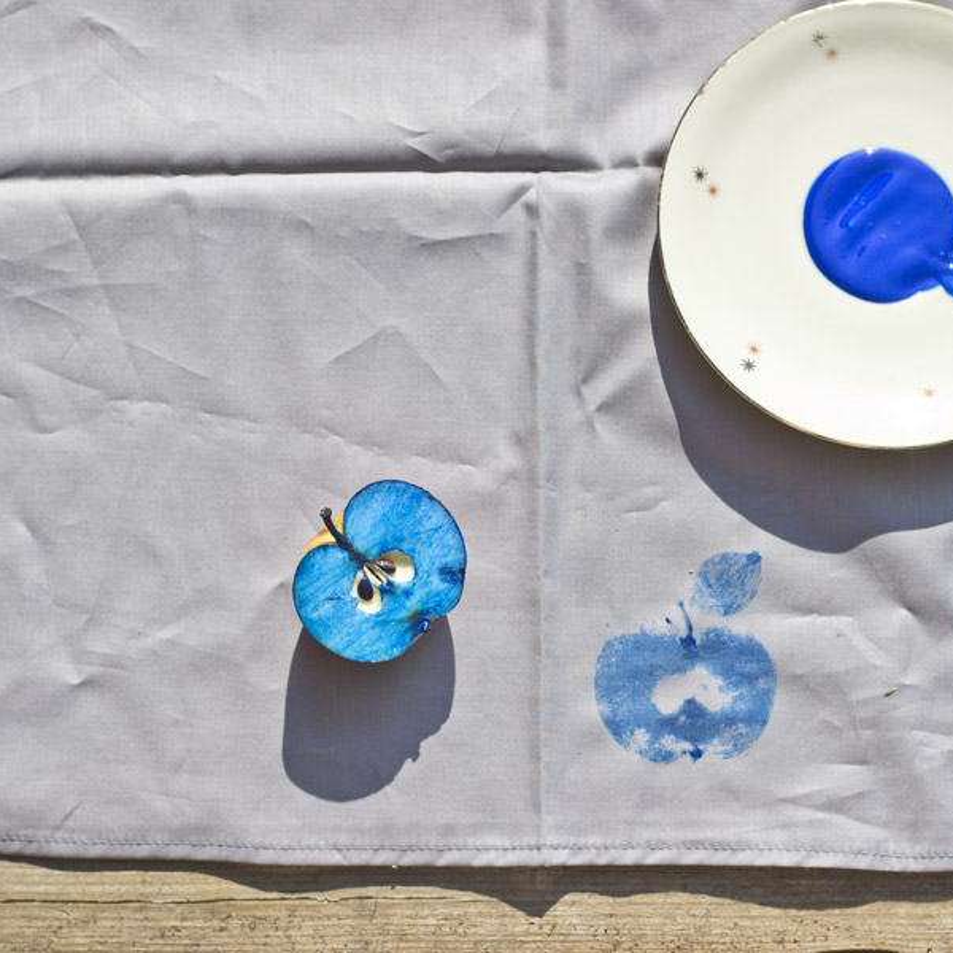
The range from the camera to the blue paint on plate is 0.532 m.
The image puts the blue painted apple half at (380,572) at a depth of 0.508 m.
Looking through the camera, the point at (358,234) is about 0.545 m away.
